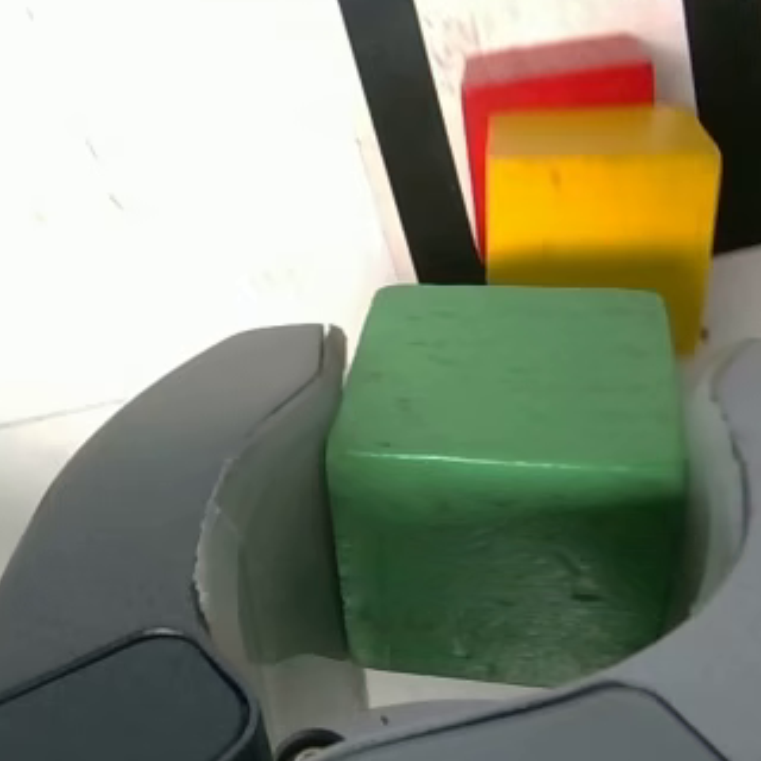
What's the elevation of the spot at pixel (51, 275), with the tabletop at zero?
0 mm
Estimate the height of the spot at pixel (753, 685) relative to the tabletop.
201 mm
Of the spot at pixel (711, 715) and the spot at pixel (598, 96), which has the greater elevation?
the spot at pixel (711, 715)
